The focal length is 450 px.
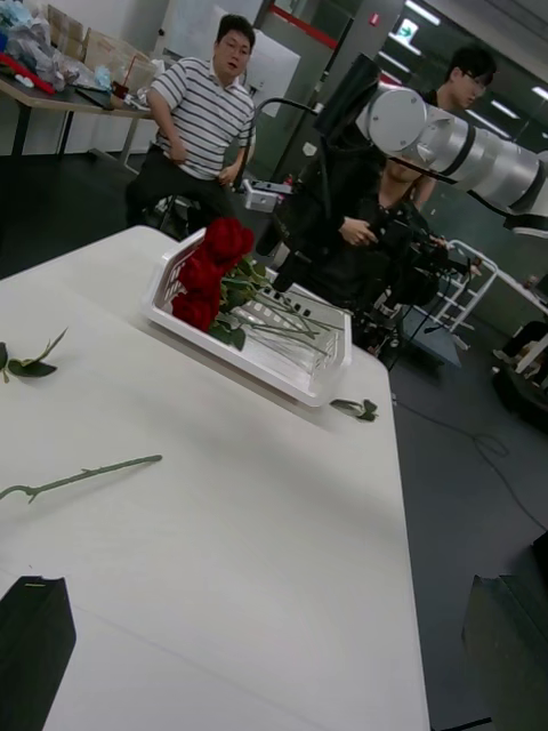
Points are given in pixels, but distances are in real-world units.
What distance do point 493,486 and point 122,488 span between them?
8.633 ft

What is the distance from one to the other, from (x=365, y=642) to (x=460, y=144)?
599mm

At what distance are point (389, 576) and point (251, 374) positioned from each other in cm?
37.4

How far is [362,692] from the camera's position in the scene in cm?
44.6

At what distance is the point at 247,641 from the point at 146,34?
4.048 m

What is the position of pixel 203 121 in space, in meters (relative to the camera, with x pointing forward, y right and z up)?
(2.210, -0.335, 1.215)

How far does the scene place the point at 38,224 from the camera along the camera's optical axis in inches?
94.59

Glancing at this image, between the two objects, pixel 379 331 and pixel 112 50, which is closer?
pixel 379 331

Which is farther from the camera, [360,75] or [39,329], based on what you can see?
[39,329]

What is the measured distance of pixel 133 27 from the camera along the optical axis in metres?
3.122

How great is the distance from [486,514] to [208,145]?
2395mm

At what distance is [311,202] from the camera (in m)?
0.574

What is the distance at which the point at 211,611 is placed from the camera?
1.434 ft

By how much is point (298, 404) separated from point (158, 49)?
3.659m

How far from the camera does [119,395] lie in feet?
2.000

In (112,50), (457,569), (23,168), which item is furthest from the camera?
(23,168)

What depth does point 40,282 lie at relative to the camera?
724mm

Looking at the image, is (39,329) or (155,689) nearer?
(155,689)

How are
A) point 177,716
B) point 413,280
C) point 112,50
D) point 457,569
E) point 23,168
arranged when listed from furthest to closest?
1. point 23,168
2. point 112,50
3. point 457,569
4. point 413,280
5. point 177,716

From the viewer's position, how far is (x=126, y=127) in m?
3.920

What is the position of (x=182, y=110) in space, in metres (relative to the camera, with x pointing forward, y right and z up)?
(2.178, -0.437, 1.255)

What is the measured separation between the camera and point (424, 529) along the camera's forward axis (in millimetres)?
1997

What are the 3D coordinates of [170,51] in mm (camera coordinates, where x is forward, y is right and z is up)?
(3459, -786, 2455)
